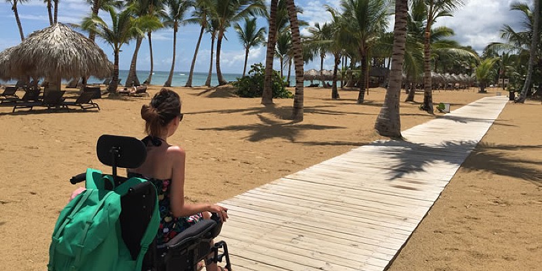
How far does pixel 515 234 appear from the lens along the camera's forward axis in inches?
171

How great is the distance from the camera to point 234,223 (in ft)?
14.0

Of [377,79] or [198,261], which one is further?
[377,79]

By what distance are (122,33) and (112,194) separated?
23.7 meters

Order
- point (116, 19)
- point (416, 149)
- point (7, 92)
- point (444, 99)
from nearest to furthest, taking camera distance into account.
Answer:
point (416, 149) < point (7, 92) < point (116, 19) < point (444, 99)

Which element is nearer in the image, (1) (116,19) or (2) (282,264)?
(2) (282,264)

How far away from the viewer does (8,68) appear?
63.0ft

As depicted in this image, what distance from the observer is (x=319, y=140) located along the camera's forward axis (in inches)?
405

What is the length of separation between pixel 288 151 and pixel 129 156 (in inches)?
272

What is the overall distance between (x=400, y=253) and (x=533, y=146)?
323 inches

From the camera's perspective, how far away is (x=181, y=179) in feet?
7.38

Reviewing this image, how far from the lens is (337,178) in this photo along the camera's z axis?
6371 millimetres

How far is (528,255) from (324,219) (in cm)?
182

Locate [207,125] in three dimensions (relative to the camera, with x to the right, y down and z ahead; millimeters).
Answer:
(-1825, -283, 12797)

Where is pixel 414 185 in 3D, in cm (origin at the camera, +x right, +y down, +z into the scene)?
(196, 68, 606)

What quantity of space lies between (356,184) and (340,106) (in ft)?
54.9

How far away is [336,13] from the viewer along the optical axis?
2570 cm

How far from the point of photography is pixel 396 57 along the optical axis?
10742 mm

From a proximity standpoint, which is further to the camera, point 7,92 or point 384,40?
point 384,40

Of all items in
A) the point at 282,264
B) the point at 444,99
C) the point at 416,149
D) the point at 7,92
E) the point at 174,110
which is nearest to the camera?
the point at 174,110

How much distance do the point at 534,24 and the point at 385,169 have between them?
26871mm

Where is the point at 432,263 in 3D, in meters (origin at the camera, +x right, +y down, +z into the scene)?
(1.31, 1.04, 3.61)

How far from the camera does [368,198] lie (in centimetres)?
532
